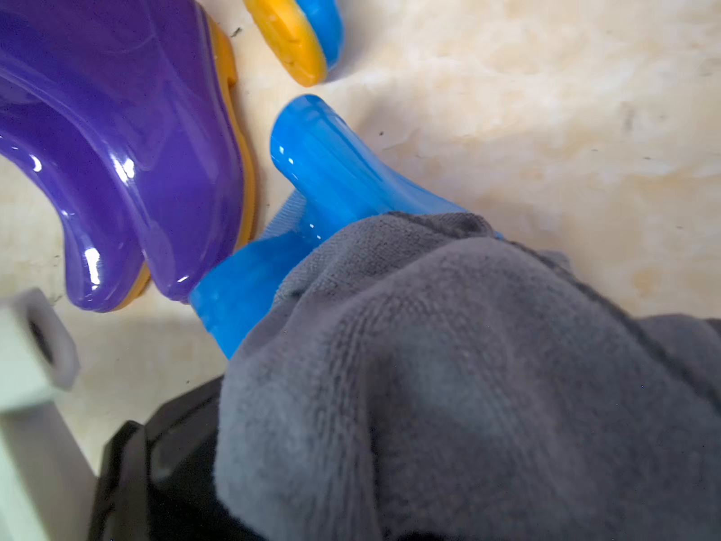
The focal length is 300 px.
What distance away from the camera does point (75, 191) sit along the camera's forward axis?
0.773 ft

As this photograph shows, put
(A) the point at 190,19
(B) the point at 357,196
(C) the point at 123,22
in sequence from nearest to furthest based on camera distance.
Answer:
(B) the point at 357,196
(C) the point at 123,22
(A) the point at 190,19

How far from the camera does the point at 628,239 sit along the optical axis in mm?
162

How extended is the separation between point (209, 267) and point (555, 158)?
0.24 meters

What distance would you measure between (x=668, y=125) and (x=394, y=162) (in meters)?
0.15

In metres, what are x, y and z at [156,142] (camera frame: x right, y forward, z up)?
(-0.139, 0.206, 0.082)

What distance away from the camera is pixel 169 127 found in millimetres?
211

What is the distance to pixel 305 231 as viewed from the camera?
168 mm

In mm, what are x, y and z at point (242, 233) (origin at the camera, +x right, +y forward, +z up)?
(-90, 232, 27)

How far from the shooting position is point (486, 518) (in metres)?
0.07

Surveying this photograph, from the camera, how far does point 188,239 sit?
0.22 m

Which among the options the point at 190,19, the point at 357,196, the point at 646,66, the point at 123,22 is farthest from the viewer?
the point at 190,19

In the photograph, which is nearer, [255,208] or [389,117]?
[389,117]

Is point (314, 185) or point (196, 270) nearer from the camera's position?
point (314, 185)

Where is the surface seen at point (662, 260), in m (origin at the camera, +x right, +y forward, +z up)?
(0.159, 0.156, 0.005)

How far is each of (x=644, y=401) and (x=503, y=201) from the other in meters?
0.14

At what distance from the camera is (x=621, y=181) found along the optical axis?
0.17 m

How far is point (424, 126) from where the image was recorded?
0.680ft

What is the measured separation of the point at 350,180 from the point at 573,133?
0.460ft

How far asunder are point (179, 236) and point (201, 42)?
0.486ft

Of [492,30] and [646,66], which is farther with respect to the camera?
[492,30]

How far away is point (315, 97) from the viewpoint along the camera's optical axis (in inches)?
6.11
